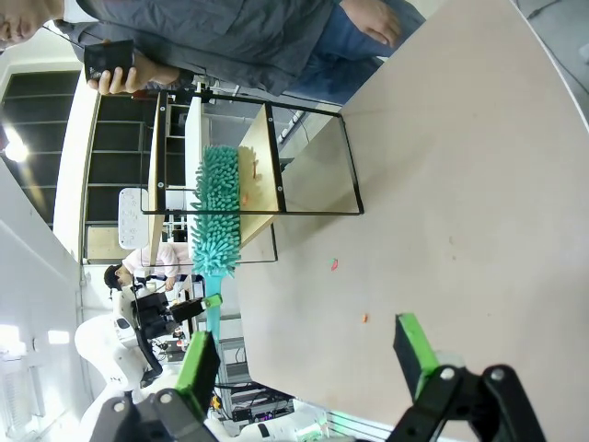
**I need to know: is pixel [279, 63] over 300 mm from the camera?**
yes

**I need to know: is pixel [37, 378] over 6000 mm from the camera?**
no

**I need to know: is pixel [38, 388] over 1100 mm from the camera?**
yes

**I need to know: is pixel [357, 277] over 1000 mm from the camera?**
no

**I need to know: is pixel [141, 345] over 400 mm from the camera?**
yes

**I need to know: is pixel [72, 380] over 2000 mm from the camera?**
yes

